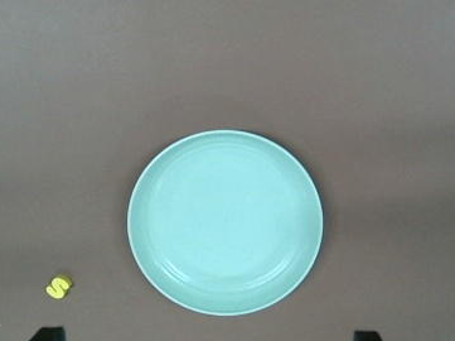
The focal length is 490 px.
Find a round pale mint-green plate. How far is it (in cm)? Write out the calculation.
Pixel: (224, 209)
Edge pixels: (127, 222), (322, 222)
Apparent size = 322 - 127 = 195 px
Physical size ≈ 19.7 cm
Depth = focal length · physical size / apparent size = 490 · 19.7 / 195 = 49.5 cm
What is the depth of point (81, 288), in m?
0.54
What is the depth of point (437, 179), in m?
0.51
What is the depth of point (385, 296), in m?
0.54
